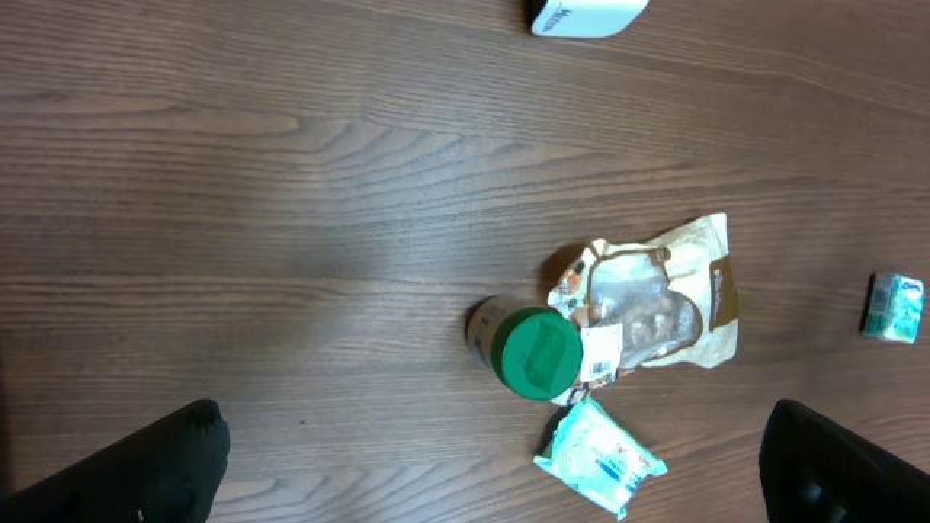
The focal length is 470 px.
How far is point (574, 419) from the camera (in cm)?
43.3
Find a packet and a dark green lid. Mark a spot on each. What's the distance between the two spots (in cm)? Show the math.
Packet: pixel (596, 458), depth ≈ 43.5 cm
Dark green lid: pixel (538, 353), depth ≈ 33.8 cm
Offset in the image plane ≈ 13.5 cm
Depth offset = 43.5 - 33.8 = 9.7 cm
Total distance = sqrt(offset in the image plane^2 + depth offset^2) = sqrt(13.5^2 + 9.7^2) = 16.6 cm
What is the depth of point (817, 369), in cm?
54.2
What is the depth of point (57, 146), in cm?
31.3
